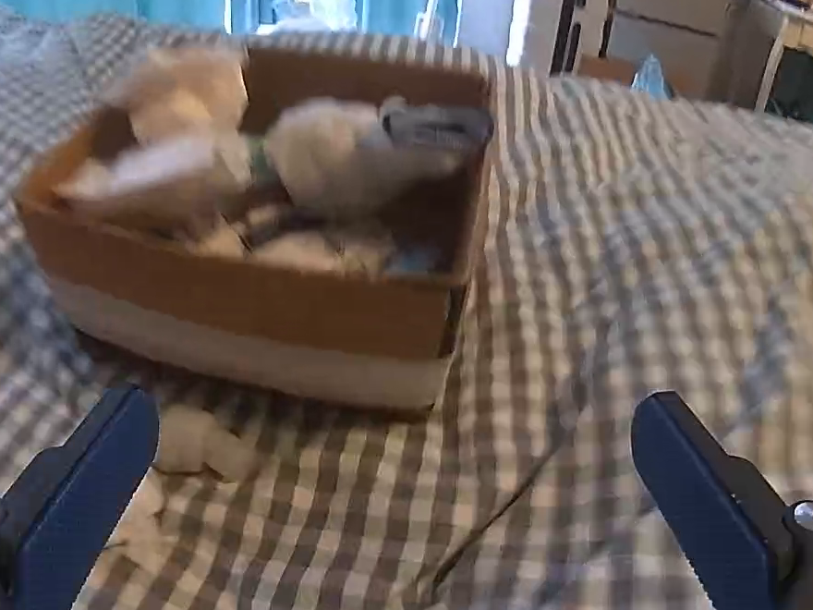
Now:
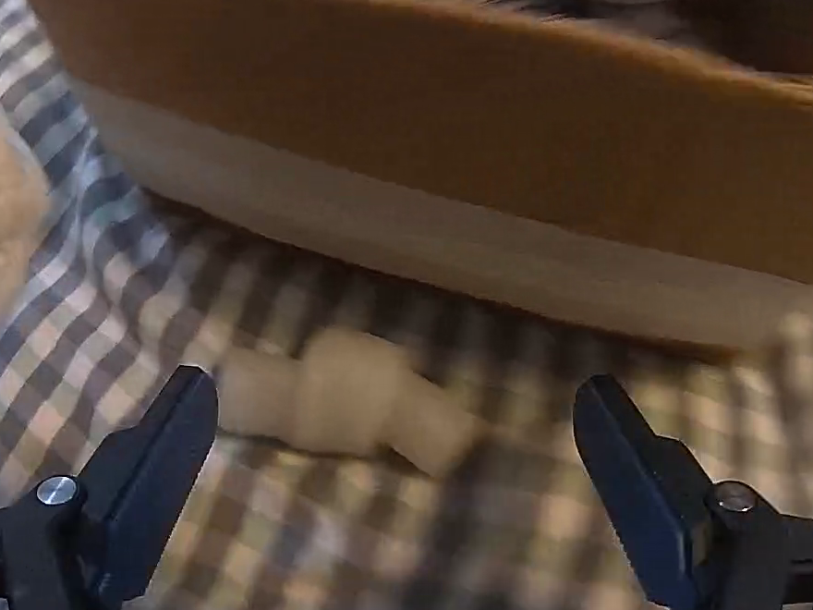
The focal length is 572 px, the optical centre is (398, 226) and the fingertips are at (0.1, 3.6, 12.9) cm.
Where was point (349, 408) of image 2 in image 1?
[184, 448]
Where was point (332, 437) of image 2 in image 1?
[177, 464]
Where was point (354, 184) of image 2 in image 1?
[185, 324]
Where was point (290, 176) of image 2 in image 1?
[157, 322]
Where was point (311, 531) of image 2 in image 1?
[169, 506]
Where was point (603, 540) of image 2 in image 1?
[329, 508]
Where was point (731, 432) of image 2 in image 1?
[412, 455]
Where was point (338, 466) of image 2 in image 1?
[181, 477]
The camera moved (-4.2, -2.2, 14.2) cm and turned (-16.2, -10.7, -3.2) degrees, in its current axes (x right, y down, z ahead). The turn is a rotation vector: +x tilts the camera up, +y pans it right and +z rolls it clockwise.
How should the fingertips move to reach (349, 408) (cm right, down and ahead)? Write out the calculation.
Match in image 1: (184, 448)
Lens distortion: too large to triangulate
Depth by eye ≈ 13.1 cm
Right of the camera ≈ -1.2 cm
Down from the camera ≈ 4.3 cm
From the fingertips = (right, down, depth) − fingertips = (-1.2, 4.3, 13.1) − (0.1, 3.6, 12.9) = (-1.3, 0.7, 0.2) cm
Would the fingertips close on that exact spot? yes
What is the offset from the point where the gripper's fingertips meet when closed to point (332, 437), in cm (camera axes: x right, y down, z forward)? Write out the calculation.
Match in image 1: (177, 464)
Lens distortion: too large to triangulate
Depth by eye ≈ 13.0 cm
Right of the camera ≈ -1.6 cm
Down from the camera ≈ 5.1 cm
From the fingertips = (right, down, depth) − fingertips = (-1.6, 5.1, 13.0) − (0.1, 3.6, 12.9) = (-1.7, 1.5, 0.1) cm
Would the fingertips close on that exact spot? maybe
